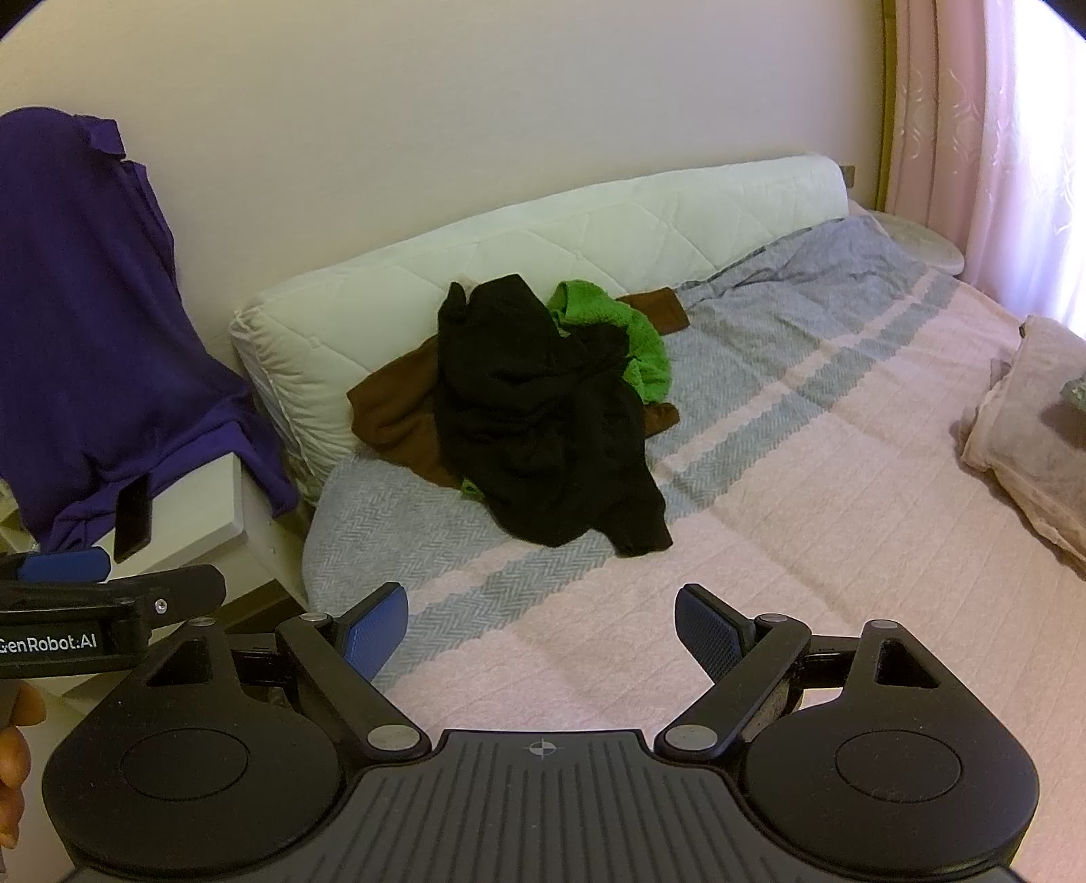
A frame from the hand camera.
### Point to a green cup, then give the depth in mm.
I don't see a green cup.

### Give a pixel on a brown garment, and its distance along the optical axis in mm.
(x=394, y=414), 694 millimetres

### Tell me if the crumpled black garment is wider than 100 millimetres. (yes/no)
yes

